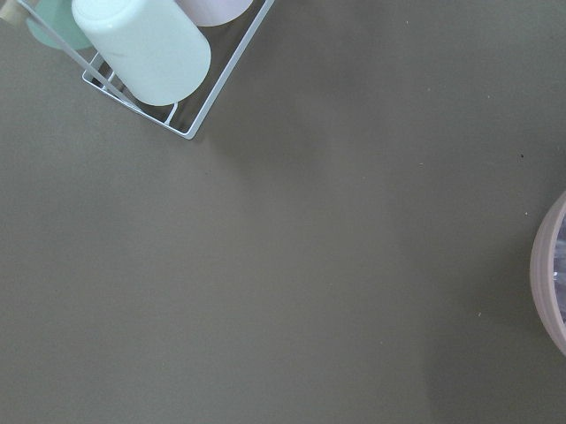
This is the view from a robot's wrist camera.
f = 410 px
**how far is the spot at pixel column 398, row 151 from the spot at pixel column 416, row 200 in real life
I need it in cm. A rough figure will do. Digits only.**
5

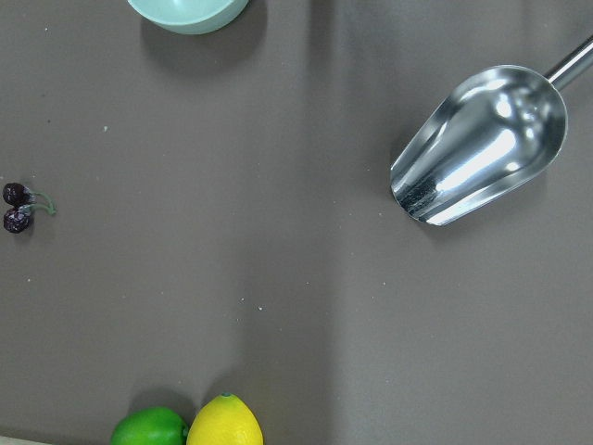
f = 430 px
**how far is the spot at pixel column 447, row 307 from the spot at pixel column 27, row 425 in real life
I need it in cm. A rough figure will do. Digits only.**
43

